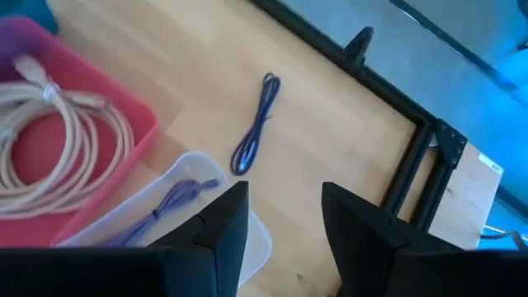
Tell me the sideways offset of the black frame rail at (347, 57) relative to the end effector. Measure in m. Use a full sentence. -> The sideways correction needed to align the end effector with the black frame rail at (347, 57) is 0.120 m to the right.
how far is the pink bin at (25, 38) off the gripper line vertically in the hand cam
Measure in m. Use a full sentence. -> The vertical component of the pink bin's offset from the gripper axis, in the wrist image, is 0.065 m up.
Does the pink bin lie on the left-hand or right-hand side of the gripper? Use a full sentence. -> With the gripper as reference, the pink bin sits to the left.
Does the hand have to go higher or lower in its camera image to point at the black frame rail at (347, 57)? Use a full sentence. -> The gripper, to aim squarely at the black frame rail at (347, 57), must move in the image up.
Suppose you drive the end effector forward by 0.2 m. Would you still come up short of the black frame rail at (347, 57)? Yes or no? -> Yes
